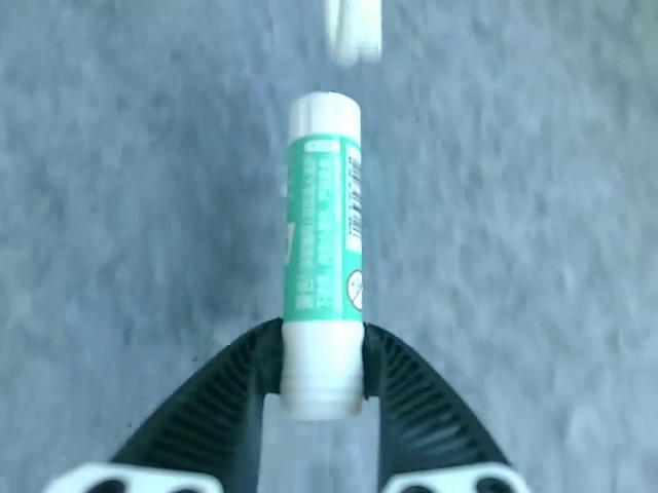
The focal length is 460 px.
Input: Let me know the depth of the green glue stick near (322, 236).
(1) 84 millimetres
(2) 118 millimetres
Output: (2) 118 millimetres
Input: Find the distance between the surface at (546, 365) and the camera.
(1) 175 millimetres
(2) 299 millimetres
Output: (1) 175 millimetres
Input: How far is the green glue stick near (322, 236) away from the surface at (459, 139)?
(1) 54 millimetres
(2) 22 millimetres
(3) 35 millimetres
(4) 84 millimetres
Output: (4) 84 millimetres
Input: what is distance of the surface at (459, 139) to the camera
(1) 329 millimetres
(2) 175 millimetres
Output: (2) 175 millimetres
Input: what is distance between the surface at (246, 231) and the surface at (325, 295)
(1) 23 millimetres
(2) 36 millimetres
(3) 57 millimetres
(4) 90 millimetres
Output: (3) 57 millimetres
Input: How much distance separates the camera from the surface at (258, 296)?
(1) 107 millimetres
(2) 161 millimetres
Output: (2) 161 millimetres
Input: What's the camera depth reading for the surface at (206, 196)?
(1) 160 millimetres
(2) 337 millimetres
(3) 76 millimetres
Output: (1) 160 millimetres
